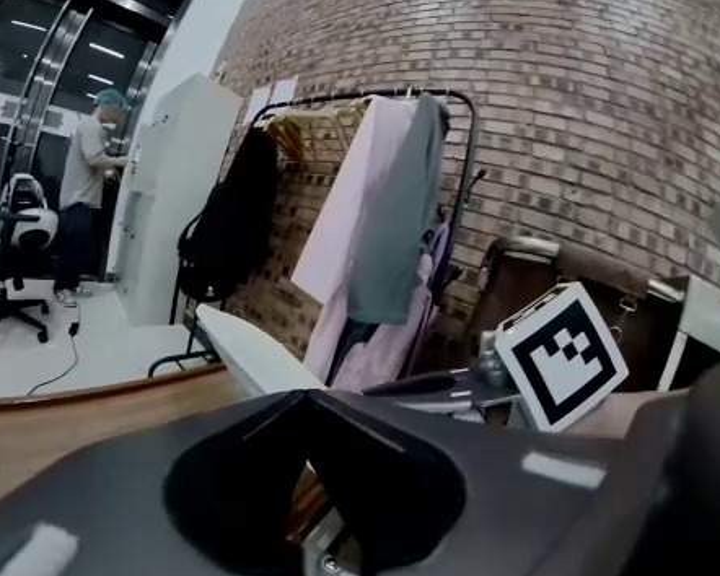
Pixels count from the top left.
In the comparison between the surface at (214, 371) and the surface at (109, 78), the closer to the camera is the surface at (214, 371).
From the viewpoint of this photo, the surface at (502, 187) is 79.6 cm away.
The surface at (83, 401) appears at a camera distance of 19.2 cm.
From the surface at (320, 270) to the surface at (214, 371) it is 30.9 cm.
